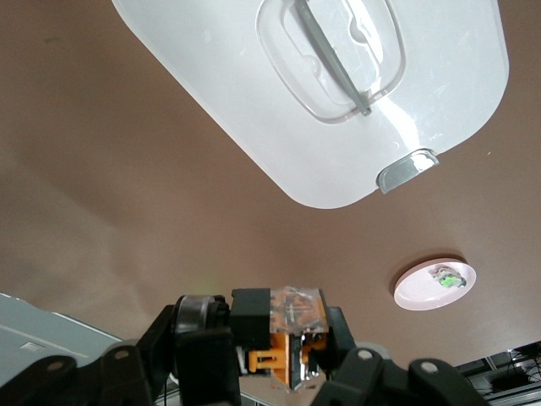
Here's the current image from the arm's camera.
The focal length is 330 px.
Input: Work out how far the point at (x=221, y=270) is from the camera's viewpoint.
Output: 66.6 cm
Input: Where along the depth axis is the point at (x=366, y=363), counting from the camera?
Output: 10.7 cm
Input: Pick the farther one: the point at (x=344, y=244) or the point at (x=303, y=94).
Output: the point at (x=344, y=244)
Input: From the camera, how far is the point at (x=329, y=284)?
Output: 72.7 cm
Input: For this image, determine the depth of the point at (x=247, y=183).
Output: 52.9 cm
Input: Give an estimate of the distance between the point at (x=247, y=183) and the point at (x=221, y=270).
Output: 22.4 cm
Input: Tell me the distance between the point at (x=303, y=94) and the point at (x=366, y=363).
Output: 23.4 cm
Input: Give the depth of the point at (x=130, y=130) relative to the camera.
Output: 45.6 cm
